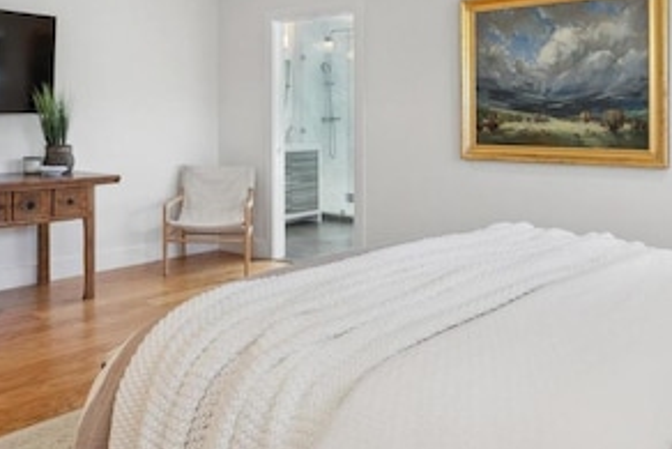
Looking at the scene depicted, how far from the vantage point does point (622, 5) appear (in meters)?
4.03

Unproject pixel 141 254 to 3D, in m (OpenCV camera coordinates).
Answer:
(-1.61, 0.24, 5.57)

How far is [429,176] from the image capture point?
4.86 m

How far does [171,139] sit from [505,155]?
2699 mm

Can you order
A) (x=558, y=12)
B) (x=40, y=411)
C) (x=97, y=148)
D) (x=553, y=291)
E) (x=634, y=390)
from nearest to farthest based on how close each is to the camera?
(x=634, y=390) → (x=553, y=291) → (x=40, y=411) → (x=558, y=12) → (x=97, y=148)

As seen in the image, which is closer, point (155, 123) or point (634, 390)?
point (634, 390)

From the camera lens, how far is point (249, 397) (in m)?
1.37

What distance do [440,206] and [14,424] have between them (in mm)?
3064

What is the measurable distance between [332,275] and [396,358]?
2.04 ft

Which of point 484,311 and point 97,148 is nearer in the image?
point 484,311

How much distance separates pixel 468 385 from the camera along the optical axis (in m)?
1.36

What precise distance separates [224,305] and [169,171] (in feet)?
13.6

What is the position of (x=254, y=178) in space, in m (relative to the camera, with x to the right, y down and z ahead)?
(-0.71, -0.40, 5.79)

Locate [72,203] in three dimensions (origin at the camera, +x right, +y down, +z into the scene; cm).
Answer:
(-173, -13, 434)

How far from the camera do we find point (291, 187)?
7517 mm

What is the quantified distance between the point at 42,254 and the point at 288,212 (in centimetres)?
324

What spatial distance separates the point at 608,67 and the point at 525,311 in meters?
2.74

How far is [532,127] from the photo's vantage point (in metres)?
4.43

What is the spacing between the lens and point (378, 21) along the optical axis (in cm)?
493

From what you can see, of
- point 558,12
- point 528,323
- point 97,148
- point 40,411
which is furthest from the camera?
point 97,148

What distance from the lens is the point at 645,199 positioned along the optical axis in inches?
164

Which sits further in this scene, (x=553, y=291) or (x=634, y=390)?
(x=553, y=291)

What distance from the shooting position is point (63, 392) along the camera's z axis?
298 cm
